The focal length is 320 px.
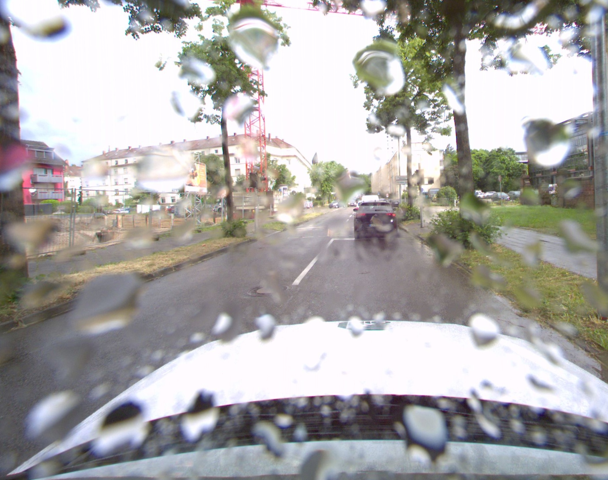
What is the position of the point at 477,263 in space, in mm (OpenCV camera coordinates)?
(3717, 512, 6452)

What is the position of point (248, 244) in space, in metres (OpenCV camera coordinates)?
(-2.07, 0.10, 13.50)

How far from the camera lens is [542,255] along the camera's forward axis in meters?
6.41

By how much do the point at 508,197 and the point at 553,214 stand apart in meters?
33.4

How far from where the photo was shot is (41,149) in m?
61.5

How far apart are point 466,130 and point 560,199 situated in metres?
19.4

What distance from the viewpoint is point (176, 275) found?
8.16m

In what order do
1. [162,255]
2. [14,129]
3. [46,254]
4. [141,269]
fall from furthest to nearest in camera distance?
1. [46,254]
2. [162,255]
3. [141,269]
4. [14,129]

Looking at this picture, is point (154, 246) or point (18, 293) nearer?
point (18, 293)

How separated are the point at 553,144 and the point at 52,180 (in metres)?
103

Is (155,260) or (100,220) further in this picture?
(100,220)

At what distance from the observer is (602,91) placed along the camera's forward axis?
120 inches

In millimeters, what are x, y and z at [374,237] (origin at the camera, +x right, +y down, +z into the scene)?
(2886, -96, 12601)

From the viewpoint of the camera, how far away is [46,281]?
641cm

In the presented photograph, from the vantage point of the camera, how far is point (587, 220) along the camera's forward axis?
35.7 feet

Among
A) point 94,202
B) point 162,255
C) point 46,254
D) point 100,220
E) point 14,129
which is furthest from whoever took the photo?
point 100,220

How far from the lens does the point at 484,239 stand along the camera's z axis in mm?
8014

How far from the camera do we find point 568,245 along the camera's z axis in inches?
290

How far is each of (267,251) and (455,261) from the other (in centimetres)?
602

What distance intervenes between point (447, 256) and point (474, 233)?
95 centimetres

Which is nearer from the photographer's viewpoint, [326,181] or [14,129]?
[14,129]

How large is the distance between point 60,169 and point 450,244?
241ft

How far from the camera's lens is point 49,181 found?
61382 millimetres
